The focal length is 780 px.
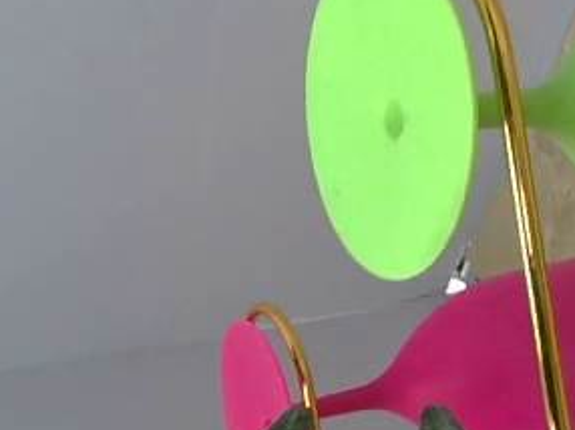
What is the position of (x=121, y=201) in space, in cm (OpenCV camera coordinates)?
(-10.6, -0.7, 53.7)

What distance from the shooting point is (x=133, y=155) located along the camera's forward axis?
516mm

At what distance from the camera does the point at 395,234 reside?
18.3cm

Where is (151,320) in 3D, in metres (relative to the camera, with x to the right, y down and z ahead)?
(-0.103, 0.083, 0.622)

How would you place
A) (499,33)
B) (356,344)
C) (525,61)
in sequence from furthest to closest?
(356,344) > (525,61) > (499,33)

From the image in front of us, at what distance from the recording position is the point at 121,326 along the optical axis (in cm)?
61.6

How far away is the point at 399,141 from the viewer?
181 millimetres

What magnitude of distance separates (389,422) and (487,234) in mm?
182

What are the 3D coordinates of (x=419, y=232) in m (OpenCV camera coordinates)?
(0.030, 0.004, 0.173)

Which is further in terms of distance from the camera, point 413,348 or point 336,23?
point 413,348

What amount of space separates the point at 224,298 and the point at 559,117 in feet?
1.52

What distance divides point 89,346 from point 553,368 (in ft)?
1.70

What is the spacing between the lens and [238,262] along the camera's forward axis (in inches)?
24.20

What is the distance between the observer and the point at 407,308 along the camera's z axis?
2.357ft

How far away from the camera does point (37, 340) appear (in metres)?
0.59

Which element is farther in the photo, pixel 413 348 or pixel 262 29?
pixel 262 29

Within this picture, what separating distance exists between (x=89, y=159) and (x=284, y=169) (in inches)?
5.18

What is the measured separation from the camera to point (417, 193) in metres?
0.17

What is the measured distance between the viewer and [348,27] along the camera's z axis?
7.53 inches

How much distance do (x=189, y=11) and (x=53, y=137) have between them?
110 mm

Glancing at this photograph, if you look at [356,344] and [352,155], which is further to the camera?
[356,344]

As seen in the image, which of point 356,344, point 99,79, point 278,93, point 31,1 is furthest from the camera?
point 356,344

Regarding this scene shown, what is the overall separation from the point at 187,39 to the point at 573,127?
313 mm
